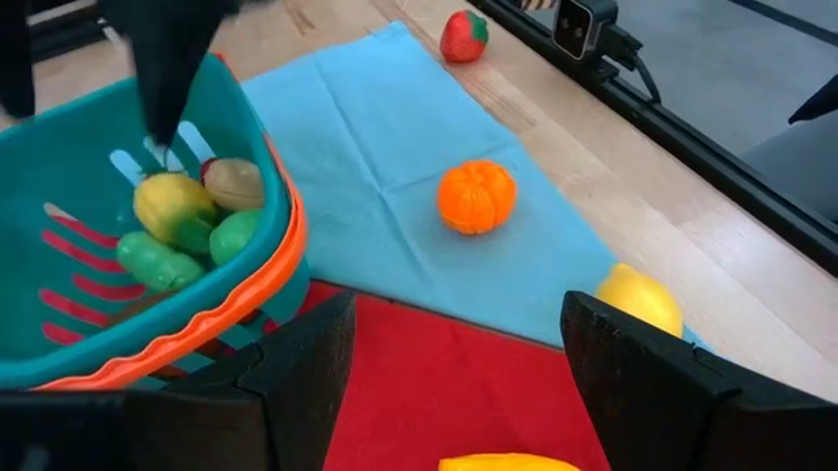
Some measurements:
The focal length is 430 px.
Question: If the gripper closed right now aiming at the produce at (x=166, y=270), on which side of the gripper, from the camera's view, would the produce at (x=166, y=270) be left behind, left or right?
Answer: left

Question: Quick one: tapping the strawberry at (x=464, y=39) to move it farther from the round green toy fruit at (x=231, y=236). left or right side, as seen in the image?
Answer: left

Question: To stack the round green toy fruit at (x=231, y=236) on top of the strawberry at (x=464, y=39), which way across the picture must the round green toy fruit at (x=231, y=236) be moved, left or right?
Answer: right

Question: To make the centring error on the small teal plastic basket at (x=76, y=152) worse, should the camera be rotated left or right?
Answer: right

